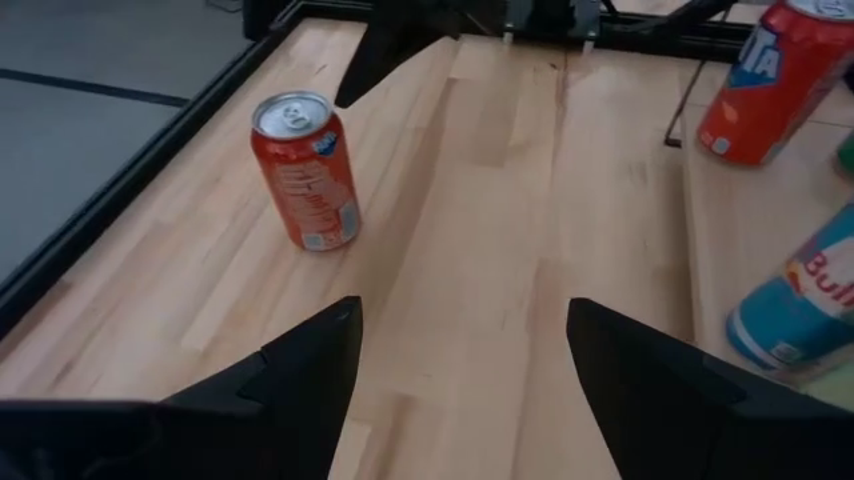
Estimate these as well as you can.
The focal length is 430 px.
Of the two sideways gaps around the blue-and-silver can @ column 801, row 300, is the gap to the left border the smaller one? No.
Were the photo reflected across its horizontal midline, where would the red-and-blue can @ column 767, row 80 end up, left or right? Right.
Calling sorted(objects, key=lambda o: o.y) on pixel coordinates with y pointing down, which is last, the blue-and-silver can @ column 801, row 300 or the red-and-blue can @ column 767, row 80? The blue-and-silver can.
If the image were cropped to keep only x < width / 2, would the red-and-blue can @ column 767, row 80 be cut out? Yes.
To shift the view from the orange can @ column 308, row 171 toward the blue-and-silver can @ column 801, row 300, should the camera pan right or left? Right.
